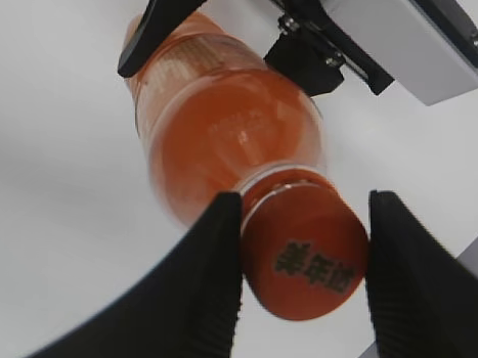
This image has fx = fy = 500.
**With two side-by-side cameras at this spot, which would have the bigger pixel offset between views: the bottle at (226, 126) or the cap at (304, 243)?**
The cap

**Suppose the bottle at (226, 126) slid a tiny bit right within the picture. Would its on-screen distance from the cap at (304, 243) grow?**
No

**If two balls were rolled at equal speed straight from the camera, one to the bottle at (226, 126) and one to the cap at (304, 243), which object would be hit later, the cap at (304, 243) or the bottle at (226, 126)?**
The bottle

**Which side of the bottle at (226, 126) would I tap, left or right as seen in the image, to move it closer to the cap at (304, 243)?**
Left

